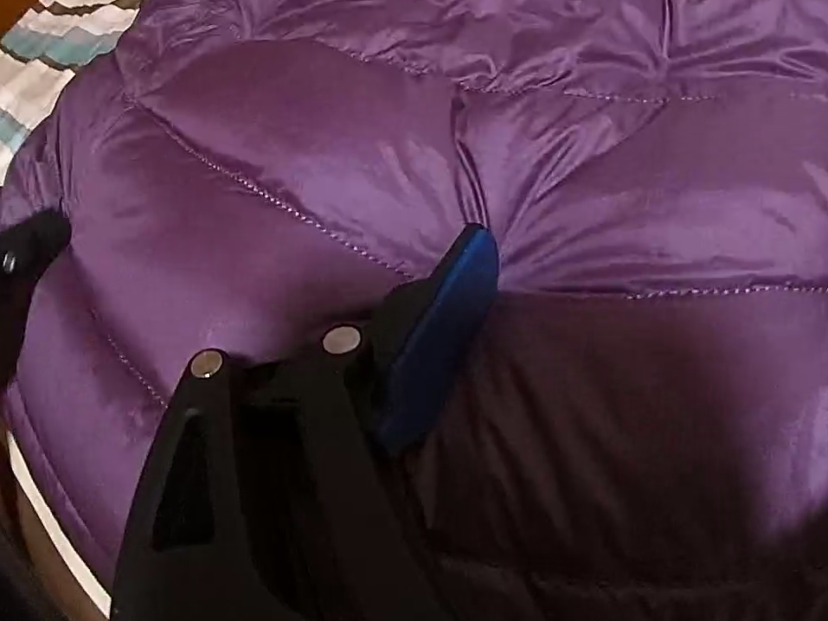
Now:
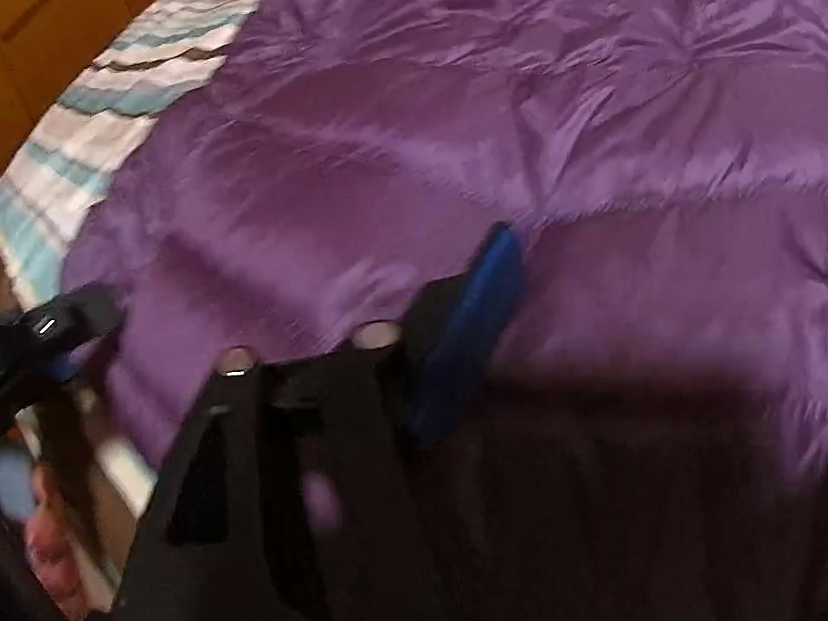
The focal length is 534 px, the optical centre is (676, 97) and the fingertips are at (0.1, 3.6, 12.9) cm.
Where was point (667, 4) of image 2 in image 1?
[647, 1]
